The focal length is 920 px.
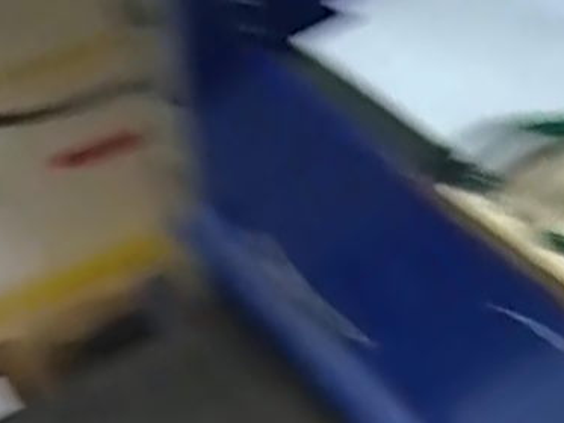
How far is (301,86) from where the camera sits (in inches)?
28.36

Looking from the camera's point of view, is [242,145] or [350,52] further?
[242,145]

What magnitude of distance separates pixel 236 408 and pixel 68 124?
1.813 metres

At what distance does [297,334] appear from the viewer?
0.714 m

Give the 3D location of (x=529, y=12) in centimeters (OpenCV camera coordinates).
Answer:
(17.8, -14.3, 67.4)

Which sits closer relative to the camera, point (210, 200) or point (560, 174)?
point (560, 174)

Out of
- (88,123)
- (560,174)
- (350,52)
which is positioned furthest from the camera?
(88,123)

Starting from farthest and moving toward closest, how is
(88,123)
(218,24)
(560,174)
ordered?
1. (88,123)
2. (218,24)
3. (560,174)

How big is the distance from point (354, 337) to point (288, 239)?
93mm

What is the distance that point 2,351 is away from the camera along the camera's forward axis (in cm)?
170.3

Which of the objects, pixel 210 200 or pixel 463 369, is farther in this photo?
pixel 210 200

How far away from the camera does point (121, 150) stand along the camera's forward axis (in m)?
2.517

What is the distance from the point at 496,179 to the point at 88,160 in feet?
6.727

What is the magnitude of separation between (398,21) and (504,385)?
276 mm

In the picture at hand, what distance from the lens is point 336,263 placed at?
0.720 metres

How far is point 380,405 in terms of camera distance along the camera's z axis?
2.291 feet

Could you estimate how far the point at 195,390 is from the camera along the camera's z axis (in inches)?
29.35

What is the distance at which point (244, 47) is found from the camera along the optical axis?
728mm

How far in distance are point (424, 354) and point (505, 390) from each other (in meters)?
0.068

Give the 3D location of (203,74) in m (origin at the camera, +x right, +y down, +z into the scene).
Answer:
(-0.062, -0.108, 0.741)

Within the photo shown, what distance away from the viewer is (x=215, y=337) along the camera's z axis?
785 millimetres

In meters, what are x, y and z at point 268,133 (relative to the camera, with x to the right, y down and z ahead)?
(-0.011, -0.061, 0.728)

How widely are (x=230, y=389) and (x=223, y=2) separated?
0.995 feet
